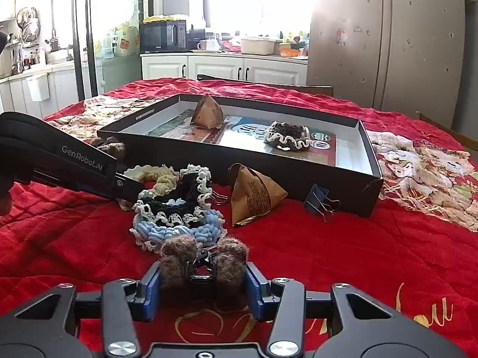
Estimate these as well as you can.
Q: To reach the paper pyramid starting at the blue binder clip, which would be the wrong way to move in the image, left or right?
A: right
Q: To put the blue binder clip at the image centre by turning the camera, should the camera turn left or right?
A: right
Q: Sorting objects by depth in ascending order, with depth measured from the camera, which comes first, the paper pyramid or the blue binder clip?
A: the blue binder clip
